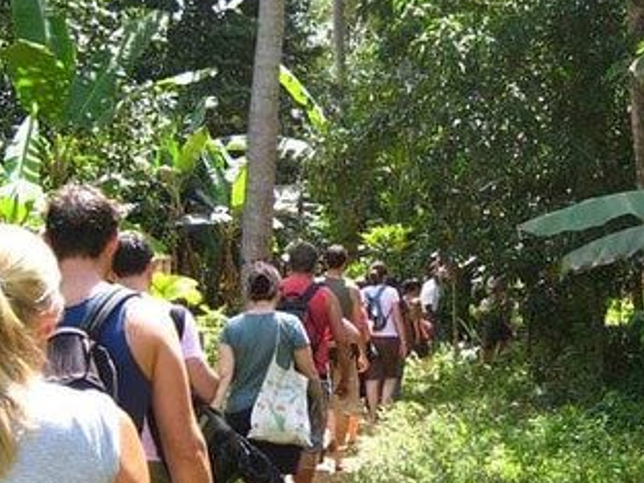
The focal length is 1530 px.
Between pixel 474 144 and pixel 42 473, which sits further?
pixel 474 144

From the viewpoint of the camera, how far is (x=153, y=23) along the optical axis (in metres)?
15.3

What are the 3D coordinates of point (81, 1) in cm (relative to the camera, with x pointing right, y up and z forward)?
(-272, 272, 1750)

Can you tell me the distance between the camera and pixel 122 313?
412 centimetres

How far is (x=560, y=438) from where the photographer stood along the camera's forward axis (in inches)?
420

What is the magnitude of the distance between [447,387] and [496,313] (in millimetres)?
1110

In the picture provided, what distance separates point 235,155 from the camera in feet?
85.9

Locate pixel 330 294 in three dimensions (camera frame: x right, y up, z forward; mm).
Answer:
(53, -336, 9621)

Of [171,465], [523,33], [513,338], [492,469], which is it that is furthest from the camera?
[513,338]

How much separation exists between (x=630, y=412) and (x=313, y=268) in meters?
4.04

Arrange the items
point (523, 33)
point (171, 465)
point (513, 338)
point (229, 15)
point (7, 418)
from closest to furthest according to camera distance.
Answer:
point (7, 418) → point (171, 465) → point (523, 33) → point (513, 338) → point (229, 15)

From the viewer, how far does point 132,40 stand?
48.1 feet

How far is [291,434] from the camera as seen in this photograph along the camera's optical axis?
737cm

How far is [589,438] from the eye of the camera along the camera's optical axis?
10.5m

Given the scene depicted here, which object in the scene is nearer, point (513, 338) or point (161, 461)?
point (161, 461)

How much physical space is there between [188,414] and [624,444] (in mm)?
6774

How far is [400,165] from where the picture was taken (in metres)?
15.9

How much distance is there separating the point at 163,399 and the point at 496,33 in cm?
1109

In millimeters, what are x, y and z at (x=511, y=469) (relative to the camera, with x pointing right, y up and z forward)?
(1176, -1419, 9451)

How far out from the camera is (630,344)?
14586 mm

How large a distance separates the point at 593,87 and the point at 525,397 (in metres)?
3.13

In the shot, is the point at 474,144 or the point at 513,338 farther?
the point at 513,338

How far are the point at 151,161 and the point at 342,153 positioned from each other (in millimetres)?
2634
